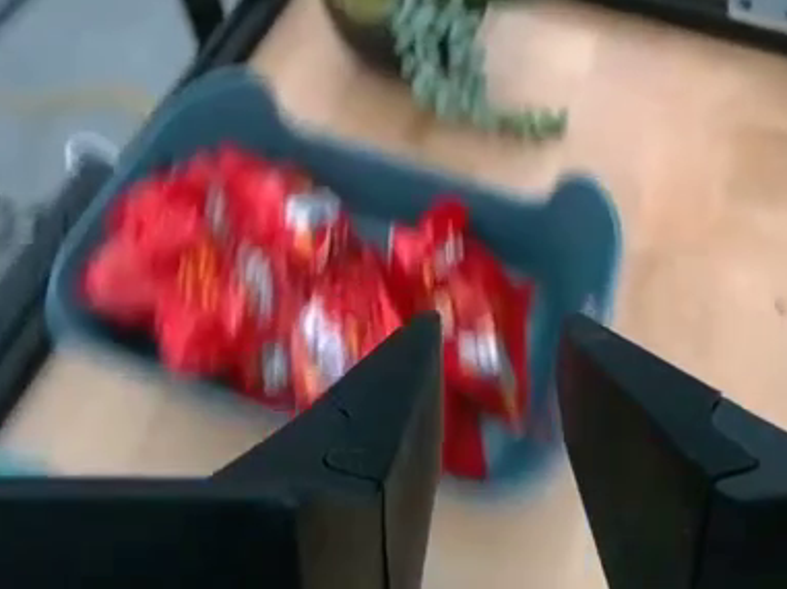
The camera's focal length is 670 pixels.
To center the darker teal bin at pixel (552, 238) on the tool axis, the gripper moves 4 centimetres right and 6 centimetres down.
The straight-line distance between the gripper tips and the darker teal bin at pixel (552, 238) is 21 centimetres.
